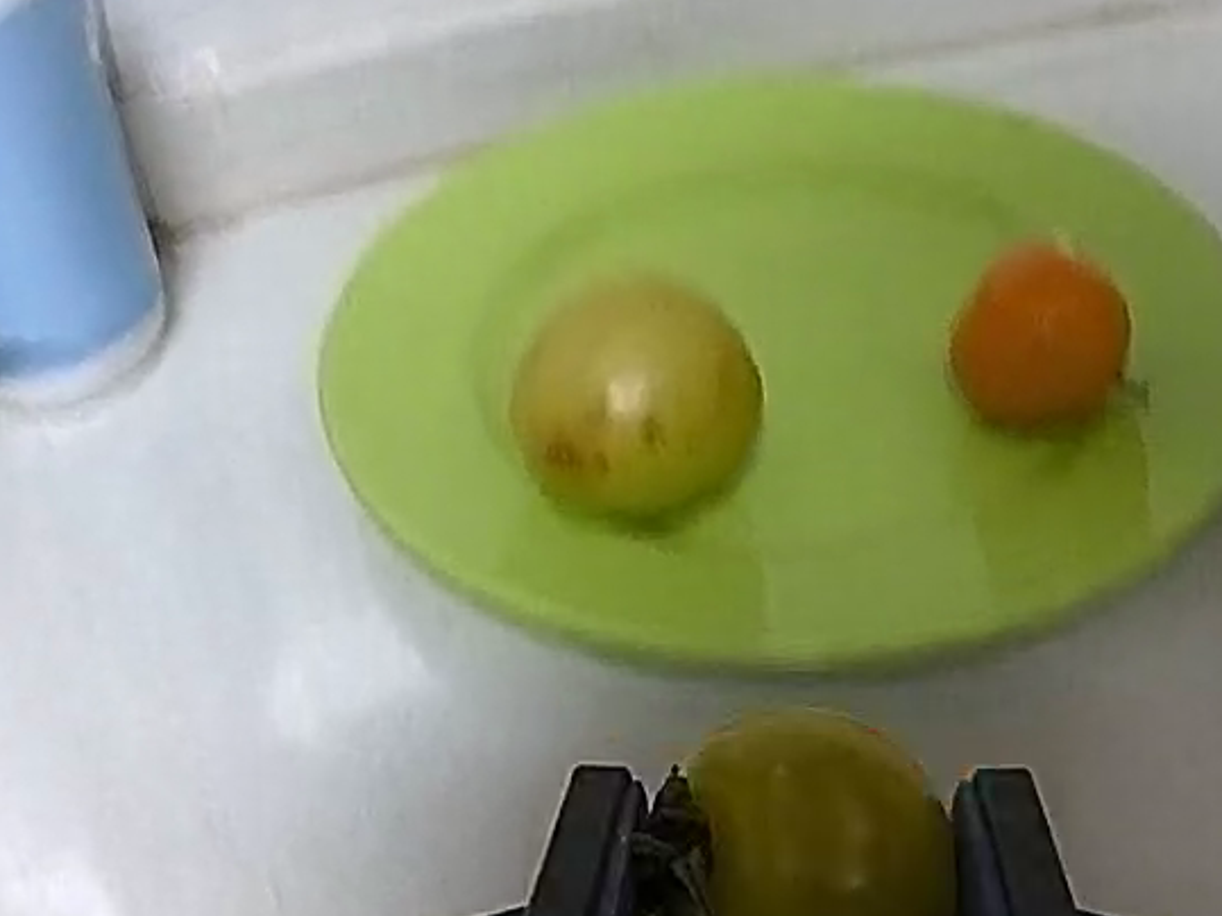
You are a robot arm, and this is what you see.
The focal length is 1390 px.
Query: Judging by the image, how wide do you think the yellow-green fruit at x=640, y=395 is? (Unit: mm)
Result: 48 millimeters
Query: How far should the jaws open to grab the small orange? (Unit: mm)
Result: 40 millimeters
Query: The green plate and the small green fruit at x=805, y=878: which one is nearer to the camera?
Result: the small green fruit
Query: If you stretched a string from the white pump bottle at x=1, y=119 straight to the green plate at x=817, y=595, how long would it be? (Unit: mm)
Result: 209 millimeters
